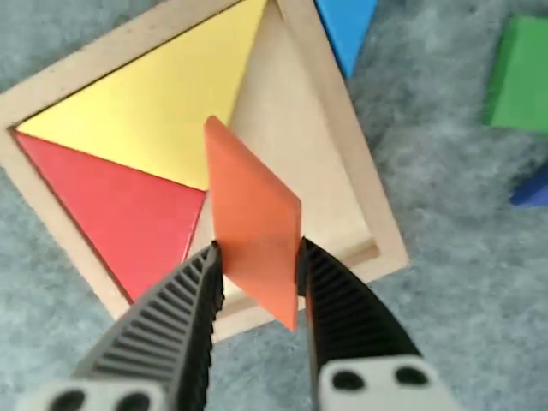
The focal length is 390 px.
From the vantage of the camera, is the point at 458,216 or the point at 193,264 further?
the point at 458,216

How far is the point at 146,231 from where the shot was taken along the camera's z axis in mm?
151

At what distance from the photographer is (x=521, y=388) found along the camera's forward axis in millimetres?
177

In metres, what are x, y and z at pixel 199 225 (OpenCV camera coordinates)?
(-0.029, 0.007, 0.153)

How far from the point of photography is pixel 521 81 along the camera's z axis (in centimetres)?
12.4

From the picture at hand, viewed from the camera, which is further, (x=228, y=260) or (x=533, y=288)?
(x=533, y=288)

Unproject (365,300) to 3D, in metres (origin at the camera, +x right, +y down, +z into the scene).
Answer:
(0.023, 0.023, 0.095)

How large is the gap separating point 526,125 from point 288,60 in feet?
0.269

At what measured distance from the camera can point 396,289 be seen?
16.1cm

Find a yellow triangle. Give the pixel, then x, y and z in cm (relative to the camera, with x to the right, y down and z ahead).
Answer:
(155, 103), at (-4.0, -3.6, 13.4)

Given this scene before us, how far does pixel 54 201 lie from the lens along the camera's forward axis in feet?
0.490

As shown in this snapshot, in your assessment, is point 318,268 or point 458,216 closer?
point 318,268

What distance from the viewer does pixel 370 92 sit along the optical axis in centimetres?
13.3

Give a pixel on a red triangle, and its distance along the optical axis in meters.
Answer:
(121, 215), 0.149 meters

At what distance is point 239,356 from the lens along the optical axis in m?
0.178

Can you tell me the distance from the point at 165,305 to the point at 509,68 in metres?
0.126

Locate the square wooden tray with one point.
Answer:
(367,183)

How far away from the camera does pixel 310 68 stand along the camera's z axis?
128 millimetres

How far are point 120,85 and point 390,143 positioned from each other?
3.79 inches

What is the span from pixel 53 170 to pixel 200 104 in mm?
61
